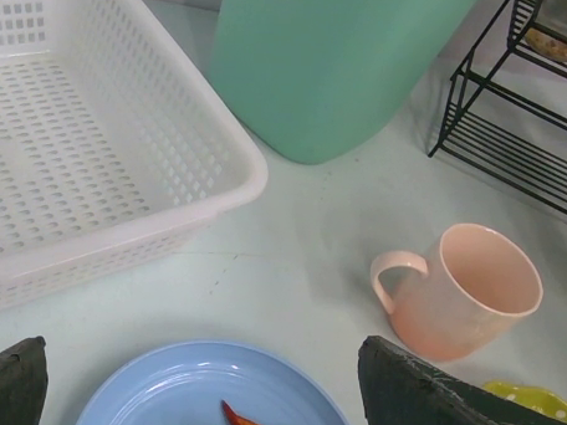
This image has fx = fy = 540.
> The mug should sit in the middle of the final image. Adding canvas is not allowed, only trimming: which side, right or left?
Left
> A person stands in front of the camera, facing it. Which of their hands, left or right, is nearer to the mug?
Left
